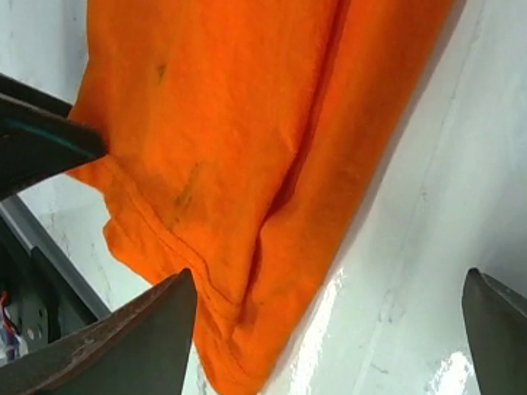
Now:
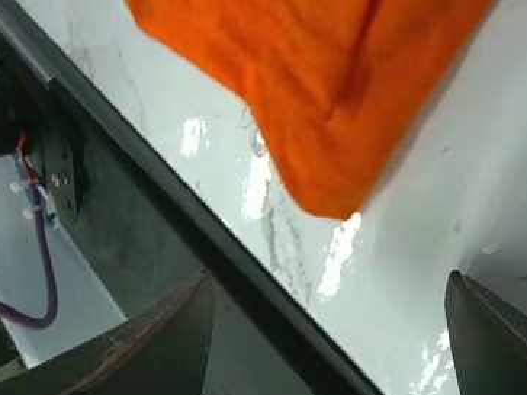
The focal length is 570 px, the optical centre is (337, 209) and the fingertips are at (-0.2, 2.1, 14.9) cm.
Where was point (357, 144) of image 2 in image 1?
[252, 354]
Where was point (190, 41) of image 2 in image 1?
[146, 271]
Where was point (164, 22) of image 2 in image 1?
[129, 256]
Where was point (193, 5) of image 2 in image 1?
[148, 252]
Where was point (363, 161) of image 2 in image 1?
[257, 365]
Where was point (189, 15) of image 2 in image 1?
[145, 257]
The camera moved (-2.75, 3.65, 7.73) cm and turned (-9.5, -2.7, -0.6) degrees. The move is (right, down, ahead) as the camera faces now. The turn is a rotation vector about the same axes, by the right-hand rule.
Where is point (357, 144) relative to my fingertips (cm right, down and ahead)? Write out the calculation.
Same point in image 1: (252, 354)
Lens distortion: small
Corrected for the turn = (252, 354) rotated by (9.5, 2.7, 0.6) degrees = (280, 255)
Parallax in y = 255 − 144 = 111 px
Pixels from centre = 255 − 209 = 46 px
Depth = (focal length × move down − pixels from centre × move ahead) / parallax = (570 × 3.65 − 46 × 7.73) / 111 = (2080.5 − 355.58) / 111 = 1724.92 / 111 = 15.5 cm
Right of the camera = (x − centre x) × depth / focal length = (357 − 337) × 15.5 / 570 = 0.5 cm
Down from the camera = (y − centre y) × depth / focal length = (144 − 209) × 15.5 / 570 = -1.8 cm
Offset = (right, down, depth) − fingertips = (0.5, -1.8, 15.5) − (-0.2, 2.1, 14.9) = (0.7, -3.9, 0.6) cm
Between the fingers? no
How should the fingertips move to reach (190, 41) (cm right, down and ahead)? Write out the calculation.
Same point in image 1: (146, 271)
Lens distortion: small
Corrected for the turn = (146, 271) rotated by (9.5, 2.7, 0.6) degrees = (176, 174)
Parallax in y = 174 − 41 = 133 px
Pixels from centre = 174 − 209 = -35 px
Depth = (focal length × move down − pixels from centre × move ahead) / parallax = (570 × 3.65 − (-35) × 7.73) / 133 = (2080.5 − (-270.55)) / 133 = 2351.05 / 133 = 17.7 cm
Right of the camera = (x − centre x) × depth / focal length = (190 − 337) × 17.7 / 570 = -4.6 cm
Down from the camera = (y − centre y) × depth / focal length = (41 − 209) × 17.7 / 570 = -5.2 cm
Offset = (right, down, depth) − fingertips = (-4.6, -5.2, 17.7) − (-0.2, 2.1, 14.9) = (-4.4, -7.3, 2.8) cm
Between the fingers? no
